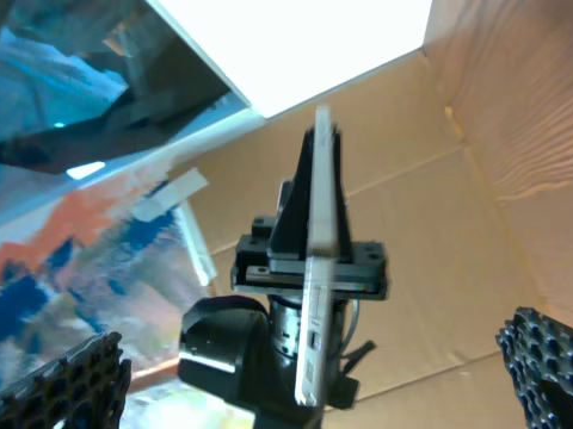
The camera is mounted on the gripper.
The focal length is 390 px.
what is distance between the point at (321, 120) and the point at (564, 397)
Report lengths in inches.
7.4 inches

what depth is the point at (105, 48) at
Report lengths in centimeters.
53.6 centimeters

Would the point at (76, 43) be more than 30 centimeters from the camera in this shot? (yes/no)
yes

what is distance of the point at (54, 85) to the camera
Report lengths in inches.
22.5 inches

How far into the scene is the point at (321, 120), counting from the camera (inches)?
9.0 inches

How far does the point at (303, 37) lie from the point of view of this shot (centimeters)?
64.0 centimeters

